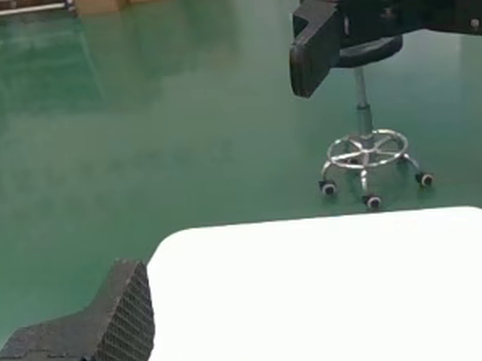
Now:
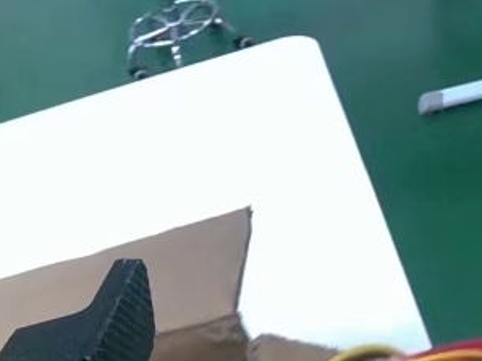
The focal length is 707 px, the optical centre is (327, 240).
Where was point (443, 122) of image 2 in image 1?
out of view
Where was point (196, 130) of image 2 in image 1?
[379, 270]
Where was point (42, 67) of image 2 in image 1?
[246, 160]
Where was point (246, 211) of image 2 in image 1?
out of view
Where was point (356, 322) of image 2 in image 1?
out of view
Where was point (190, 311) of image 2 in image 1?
out of view
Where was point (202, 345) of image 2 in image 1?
out of view
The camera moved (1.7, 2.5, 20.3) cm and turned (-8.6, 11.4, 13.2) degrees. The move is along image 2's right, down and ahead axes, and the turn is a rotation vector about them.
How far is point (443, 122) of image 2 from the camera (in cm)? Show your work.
In image 1: out of view, so can't triangulate
Depth ≈ 184.8 cm
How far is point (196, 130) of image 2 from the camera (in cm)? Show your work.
In image 1: (379, 270)
Lens distortion: small
Corrected for the turn = (379, 270) rotated by (8.6, -11.4, -13.2) degrees = (232, 168)
Parallax in y = 168 - 130 = 38 px
Pixels from centre = 168 - 240 = -72 px
Depth = (focal length · move down - pixels from centre · move ahead) / parallax = (707 · 2.5 - (-72) · 20.3) / 38 = (1767.5 - (-1461.6)) / 38 = 3229.1 / 38 = 85.0 cm
